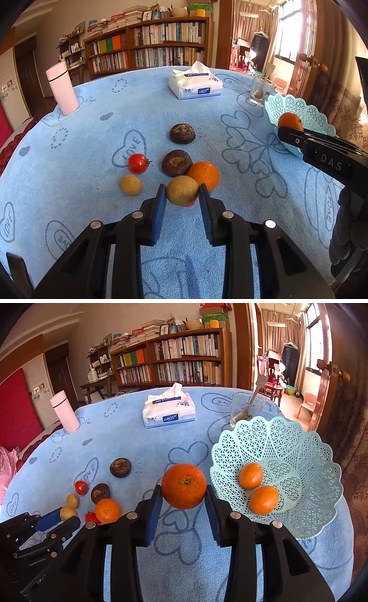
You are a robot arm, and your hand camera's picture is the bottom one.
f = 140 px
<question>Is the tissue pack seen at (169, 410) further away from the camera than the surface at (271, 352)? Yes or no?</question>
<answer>No.</answer>
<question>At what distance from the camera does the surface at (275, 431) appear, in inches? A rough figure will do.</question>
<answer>9in.</answer>
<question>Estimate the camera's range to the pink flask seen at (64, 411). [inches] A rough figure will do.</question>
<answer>About 14in from the camera.</answer>
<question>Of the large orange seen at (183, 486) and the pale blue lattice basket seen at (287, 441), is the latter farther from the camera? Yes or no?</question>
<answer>Yes.</answer>
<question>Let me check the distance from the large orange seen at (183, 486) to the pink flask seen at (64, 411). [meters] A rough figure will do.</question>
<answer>0.51m or so.</answer>
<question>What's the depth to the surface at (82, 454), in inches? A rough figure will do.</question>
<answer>Somewhere near 12in.</answer>
